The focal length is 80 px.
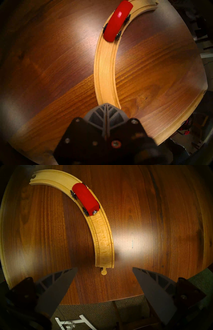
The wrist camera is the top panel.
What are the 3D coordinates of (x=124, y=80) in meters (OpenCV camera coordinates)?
(0.038, -0.004, 0.167)

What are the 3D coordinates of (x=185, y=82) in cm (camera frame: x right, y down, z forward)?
(21.4, 0.0, 18.3)

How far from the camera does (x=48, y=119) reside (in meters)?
0.157

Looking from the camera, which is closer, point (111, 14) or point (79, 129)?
point (79, 129)

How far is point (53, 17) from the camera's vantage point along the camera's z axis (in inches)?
5.57

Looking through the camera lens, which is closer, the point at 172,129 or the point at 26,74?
the point at 26,74

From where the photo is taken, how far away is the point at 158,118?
0.595 ft

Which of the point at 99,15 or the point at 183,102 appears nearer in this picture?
the point at 99,15

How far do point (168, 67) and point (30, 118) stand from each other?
1.140 ft

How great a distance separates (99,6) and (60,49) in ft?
0.414

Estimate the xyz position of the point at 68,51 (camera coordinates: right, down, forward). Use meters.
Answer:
(-0.075, -0.061, 0.151)

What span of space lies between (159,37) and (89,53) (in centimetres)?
16.6

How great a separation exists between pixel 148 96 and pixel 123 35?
143mm

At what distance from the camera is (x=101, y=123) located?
0.078 m

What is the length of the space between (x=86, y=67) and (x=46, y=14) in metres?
0.162

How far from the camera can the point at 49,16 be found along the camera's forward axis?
14.0 cm

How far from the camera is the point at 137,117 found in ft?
0.576

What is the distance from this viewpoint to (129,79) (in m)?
0.167

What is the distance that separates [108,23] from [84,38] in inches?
2.21

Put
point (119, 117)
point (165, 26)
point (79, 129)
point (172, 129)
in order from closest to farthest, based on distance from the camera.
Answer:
point (79, 129)
point (119, 117)
point (165, 26)
point (172, 129)

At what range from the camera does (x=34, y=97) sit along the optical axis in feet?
0.494

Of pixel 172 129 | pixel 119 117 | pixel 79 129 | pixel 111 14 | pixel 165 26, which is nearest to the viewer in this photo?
pixel 79 129

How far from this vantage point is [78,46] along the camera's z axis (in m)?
0.153
